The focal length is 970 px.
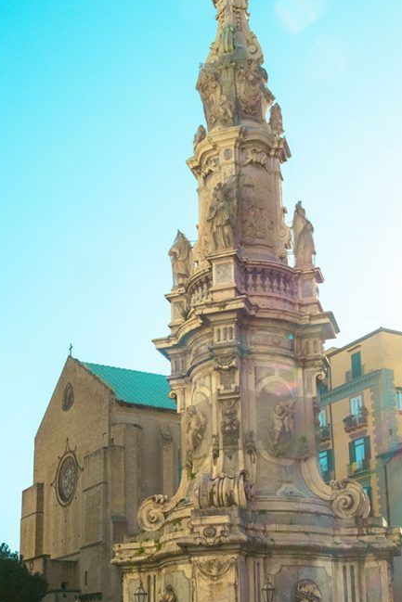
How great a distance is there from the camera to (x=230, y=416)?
24071 mm

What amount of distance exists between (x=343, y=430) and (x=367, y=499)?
29477 millimetres

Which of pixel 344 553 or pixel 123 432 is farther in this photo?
pixel 123 432

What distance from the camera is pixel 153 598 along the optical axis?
79.3ft

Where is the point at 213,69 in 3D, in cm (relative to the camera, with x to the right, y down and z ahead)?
(35, -687, 2887)

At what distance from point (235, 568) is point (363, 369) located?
33590 millimetres

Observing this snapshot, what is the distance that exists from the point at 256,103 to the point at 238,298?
22.3 ft

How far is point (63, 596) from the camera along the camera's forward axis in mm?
65482

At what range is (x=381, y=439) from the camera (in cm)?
5029

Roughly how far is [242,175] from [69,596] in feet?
151

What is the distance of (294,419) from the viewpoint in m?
24.8

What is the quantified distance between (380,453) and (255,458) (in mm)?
26874

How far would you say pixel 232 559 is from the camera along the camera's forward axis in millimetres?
21568

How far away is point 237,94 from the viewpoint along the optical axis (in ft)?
93.1

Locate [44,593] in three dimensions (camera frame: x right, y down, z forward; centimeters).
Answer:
(-1010, 1885, 6181)

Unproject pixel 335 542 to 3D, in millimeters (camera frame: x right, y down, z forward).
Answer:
(3229, 5797, 23330)

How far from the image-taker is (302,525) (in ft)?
75.6

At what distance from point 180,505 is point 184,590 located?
8.32 ft

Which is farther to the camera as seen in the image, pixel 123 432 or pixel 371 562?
pixel 123 432

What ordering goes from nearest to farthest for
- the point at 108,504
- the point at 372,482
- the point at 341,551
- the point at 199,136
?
the point at 341,551 < the point at 199,136 < the point at 372,482 < the point at 108,504

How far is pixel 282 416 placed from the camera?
24484 millimetres

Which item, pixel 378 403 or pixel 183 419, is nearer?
pixel 183 419

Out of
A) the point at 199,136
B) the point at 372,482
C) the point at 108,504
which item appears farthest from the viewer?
the point at 108,504
